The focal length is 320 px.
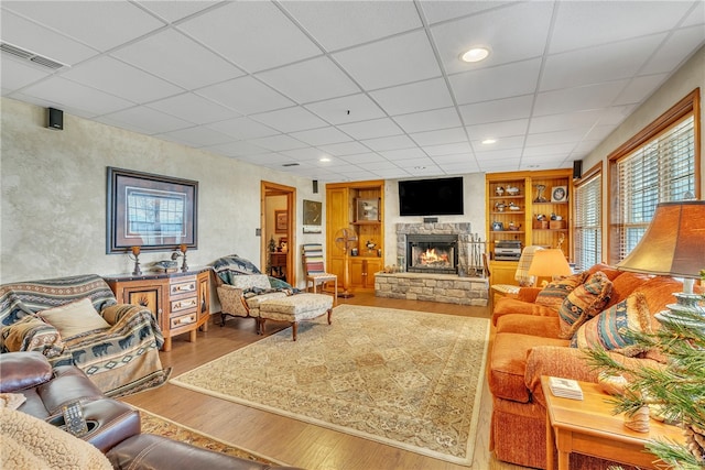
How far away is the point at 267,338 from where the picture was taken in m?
3.86

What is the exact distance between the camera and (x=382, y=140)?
13.1ft

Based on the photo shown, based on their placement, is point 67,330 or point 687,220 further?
point 67,330

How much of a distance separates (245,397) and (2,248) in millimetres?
2383

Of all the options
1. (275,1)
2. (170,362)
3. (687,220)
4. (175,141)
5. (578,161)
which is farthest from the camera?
(578,161)

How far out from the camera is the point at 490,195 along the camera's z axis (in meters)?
6.37

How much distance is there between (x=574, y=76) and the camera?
2.35 meters

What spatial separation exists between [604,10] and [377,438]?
267 cm

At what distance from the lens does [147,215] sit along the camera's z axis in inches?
150

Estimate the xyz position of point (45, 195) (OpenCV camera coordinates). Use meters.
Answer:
(-2.79, -0.36, 2.95)

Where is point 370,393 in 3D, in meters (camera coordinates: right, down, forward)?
(0.14, 1.24, 2.52)

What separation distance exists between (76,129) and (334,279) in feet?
13.9

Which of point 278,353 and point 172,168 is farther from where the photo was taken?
point 172,168

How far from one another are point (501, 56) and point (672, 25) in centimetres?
86

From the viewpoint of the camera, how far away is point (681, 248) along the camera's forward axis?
1212 mm

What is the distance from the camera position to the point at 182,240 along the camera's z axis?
419cm

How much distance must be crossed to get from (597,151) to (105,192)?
19.4 feet

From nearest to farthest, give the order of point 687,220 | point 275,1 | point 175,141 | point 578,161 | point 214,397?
point 687,220 → point 275,1 → point 214,397 → point 175,141 → point 578,161

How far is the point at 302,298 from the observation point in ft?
13.2

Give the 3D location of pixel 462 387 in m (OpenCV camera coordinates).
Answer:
(0.88, 1.23, 2.60)

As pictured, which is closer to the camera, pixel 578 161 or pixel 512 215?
pixel 578 161

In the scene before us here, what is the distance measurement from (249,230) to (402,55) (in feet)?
12.9

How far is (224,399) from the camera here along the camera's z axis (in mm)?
2471
